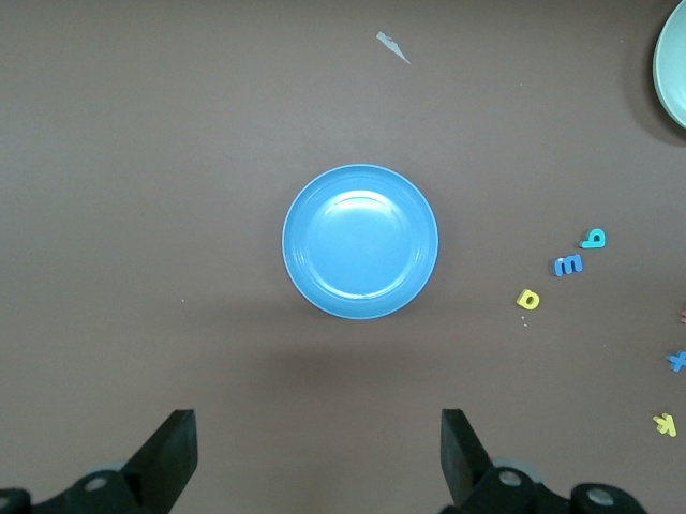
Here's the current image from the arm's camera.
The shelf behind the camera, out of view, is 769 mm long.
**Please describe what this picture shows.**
A round blue plate sits on a plain grey-brown surface, with small colourful letter shapes to its right, part of a pale turquoise dish in the top right corner and two dark gripper fingers at the bottom.

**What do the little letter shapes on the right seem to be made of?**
Plastic or foam, it seems

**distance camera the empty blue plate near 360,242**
About 545 millimetres.

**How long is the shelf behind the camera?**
The shelf is 769 mm long.

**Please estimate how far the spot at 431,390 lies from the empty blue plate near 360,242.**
About 229 millimetres.

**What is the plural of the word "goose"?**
The plural of "goose" is "geese".

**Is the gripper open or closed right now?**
The gripper is open, with its two fingers wide apart.

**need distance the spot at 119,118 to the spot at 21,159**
About 138 millimetres.

